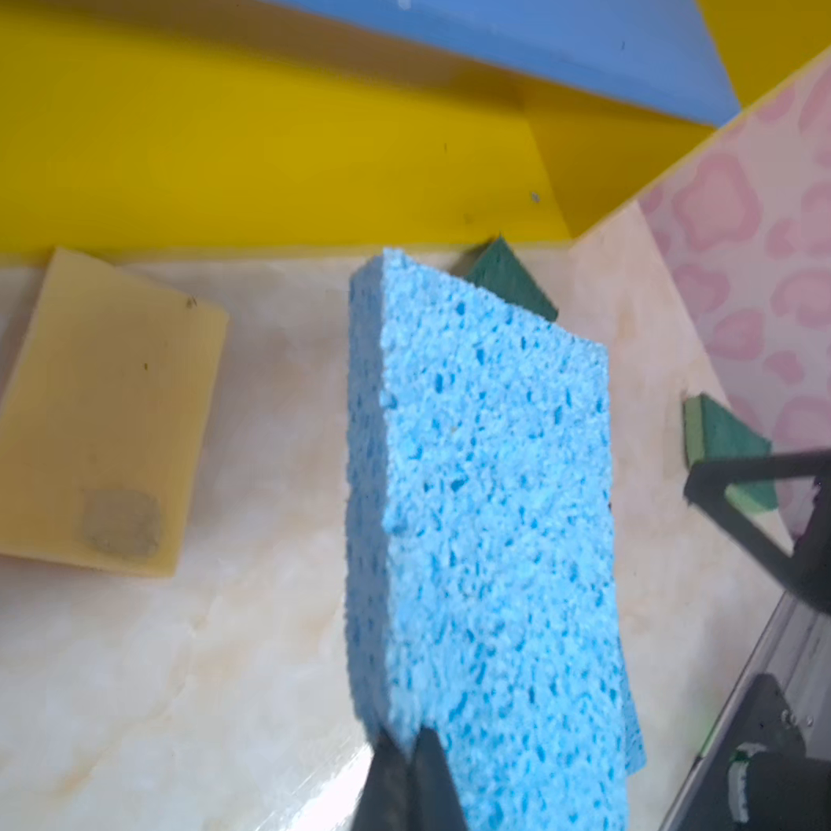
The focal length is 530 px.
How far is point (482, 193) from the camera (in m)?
0.385
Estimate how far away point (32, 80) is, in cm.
23.0
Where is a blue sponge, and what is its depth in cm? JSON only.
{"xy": [479, 511], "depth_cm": 10.6}
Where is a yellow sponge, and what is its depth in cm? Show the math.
Pixel: (80, 494)
Edges: (61, 562), (154, 283)
Apparent size = sqrt((154 - 61)^2 + (562 - 283)^2) = 294 px
Physical size: about 11.2 cm
Depth = focal length * physical size / apparent size = 530 * 11.2 / 294 = 20.2 cm
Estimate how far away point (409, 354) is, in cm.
9.9
